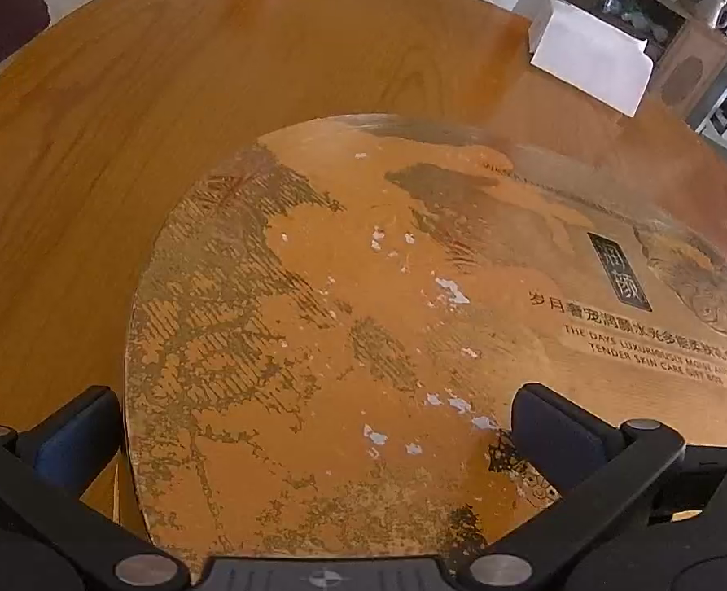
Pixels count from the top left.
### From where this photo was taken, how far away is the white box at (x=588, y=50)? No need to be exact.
Its depth is about 65cm.

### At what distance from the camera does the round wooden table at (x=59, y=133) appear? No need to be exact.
Roughly 29cm.

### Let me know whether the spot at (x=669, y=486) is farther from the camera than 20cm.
nope

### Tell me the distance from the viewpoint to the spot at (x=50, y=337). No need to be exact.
20cm.

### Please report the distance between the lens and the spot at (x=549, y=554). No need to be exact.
It's 7cm away.

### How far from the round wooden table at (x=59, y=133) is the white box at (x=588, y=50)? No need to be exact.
That's roughly 60cm.

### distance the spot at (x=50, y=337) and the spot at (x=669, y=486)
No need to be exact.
Looks like 20cm.

